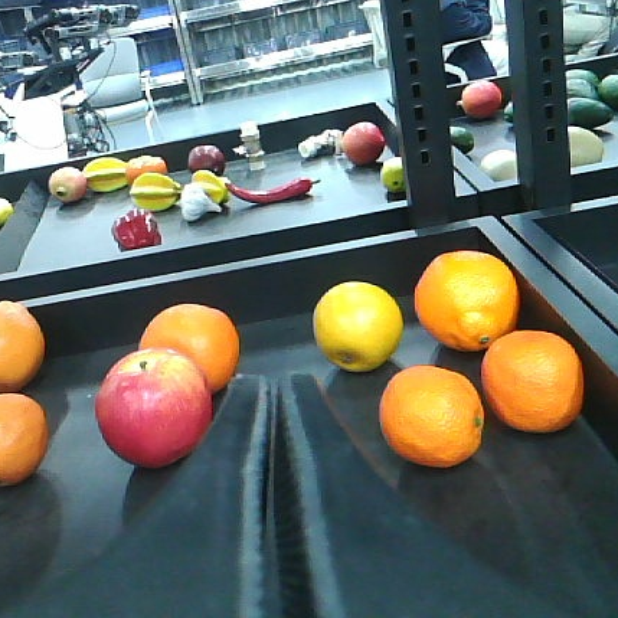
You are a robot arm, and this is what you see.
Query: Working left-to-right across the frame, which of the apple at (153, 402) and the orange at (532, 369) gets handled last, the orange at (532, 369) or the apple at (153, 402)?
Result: The orange.
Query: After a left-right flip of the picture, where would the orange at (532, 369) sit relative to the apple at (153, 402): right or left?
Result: Left.
